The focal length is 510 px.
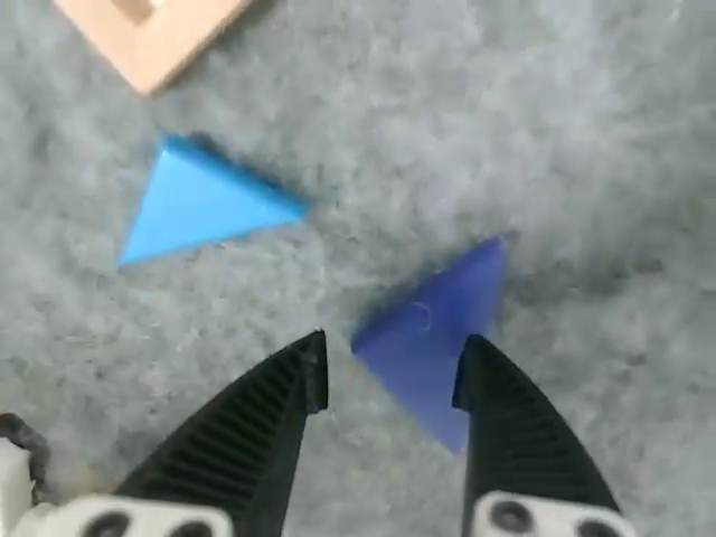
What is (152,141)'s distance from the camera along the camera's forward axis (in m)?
0.118

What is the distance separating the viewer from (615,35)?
0.106 meters

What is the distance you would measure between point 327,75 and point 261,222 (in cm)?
3.5

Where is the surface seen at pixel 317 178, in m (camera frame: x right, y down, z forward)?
(-0.008, -0.020, 0.121)

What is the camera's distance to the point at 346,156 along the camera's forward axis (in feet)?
0.391

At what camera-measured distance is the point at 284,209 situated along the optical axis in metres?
0.115

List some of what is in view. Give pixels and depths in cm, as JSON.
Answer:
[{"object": "dark blue triangle", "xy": [436, 330], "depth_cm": 13.0}, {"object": "light blue triangle", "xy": [197, 207], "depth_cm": 11.5}]

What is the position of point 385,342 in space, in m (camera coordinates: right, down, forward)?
(0.009, 0.021, 0.131)

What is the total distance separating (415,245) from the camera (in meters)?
0.128

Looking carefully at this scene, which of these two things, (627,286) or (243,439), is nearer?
(243,439)

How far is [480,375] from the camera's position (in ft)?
0.359

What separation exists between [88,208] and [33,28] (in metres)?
0.040

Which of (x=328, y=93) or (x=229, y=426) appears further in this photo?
(x=328, y=93)

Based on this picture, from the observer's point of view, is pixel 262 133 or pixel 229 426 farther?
pixel 262 133

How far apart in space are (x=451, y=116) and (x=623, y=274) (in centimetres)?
6.0

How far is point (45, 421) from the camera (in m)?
0.156

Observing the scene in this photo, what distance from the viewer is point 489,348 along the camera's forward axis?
120 millimetres

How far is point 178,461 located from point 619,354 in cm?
11.6
